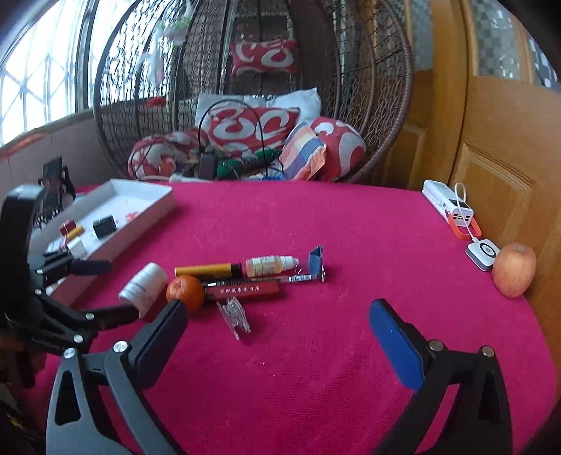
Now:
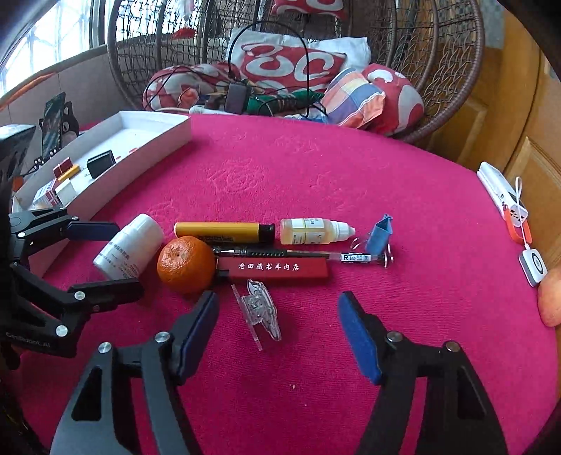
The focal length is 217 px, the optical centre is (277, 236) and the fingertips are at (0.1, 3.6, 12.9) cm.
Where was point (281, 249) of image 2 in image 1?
[247, 279]
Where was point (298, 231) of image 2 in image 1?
[257, 265]
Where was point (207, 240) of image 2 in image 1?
[198, 277]
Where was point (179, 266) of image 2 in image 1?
[181, 294]
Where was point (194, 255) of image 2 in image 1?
[190, 287]
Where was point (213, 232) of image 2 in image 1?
[200, 271]
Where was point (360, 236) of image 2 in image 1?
[302, 263]
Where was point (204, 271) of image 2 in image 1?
[197, 296]
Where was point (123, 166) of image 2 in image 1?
[127, 230]
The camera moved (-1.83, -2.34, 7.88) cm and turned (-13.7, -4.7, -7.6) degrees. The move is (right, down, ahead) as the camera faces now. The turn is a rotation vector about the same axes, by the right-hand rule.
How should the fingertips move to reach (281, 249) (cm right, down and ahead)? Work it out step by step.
In image 1: (247, 279)
Lens distortion: small
Without the rotation = (247, 279) rotated by (13.7, 4.7, 7.6) degrees = (263, 223)
Disparity in y = 223 - 249 = -26 px
Pixels from centre = 223 - 236 = -13 px
Depth = (focal length * move down - pixels from centre * move ahead) / disparity = (217 * (-2.34) - (-13) * 7.88) / (-26) = (-507.78 - (-102.44)) / (-26) = -405.34 / (-26) = 15.6 cm
Right of the camera = (x - centre x) * depth / focal length = (281 - 277) * 15.6 / 217 = 0.3 cm
Down from the camera = (y - centre y) * depth / focal length = (249 - 236) * 15.6 / 217 = 0.9 cm
Offset = (right, down, depth) - fingertips = (0.3, 0.9, 15.6) - (0.1, 3.6, 12.9) = (0.2, -2.7, 2.7) cm
Between the fingers? no
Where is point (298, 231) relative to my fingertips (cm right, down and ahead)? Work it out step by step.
In image 1: (257, 265)
Lens distortion: small
Without the rotation = (257, 265) rotated by (13.7, 4.7, 7.6) degrees = (275, 211)
Disparity in x = 275 - 298 = -23 px
Pixels from centre = 275 - 277 = -2 px
Depth = (focal length * move right - pixels from centre * move ahead) / disparity = (217 * (-1.83) - (-2) * 7.88) / (-23) = (-397.11 - (-15.76)) / (-23) = -381.35 / (-23) = 16.6 cm
Right of the camera = (x - centre x) * depth / focal length = (298 - 277) * 16.6 / 217 = 1.6 cm
Down from the camera = (y - centre y) * depth / focal length = (231 - 236) * 16.6 / 217 = -0.4 cm
Offset = (right, down, depth) - fingertips = (1.6, -0.4, 16.6) - (0.1, 3.6, 12.9) = (1.5, -4.0, 3.7) cm
Between the fingers? no
